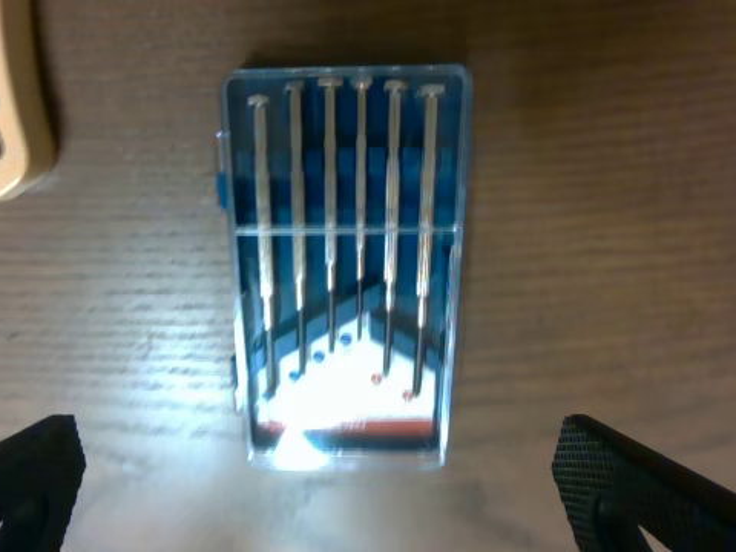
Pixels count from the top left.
How wide does the blue drill-bit case seen at (341, 419) measure in inches?
Answer:
2.9 inches
How far does the camera sit from the blue drill-bit case seen at (341, 419) in inches?
Answer:
7.2 inches
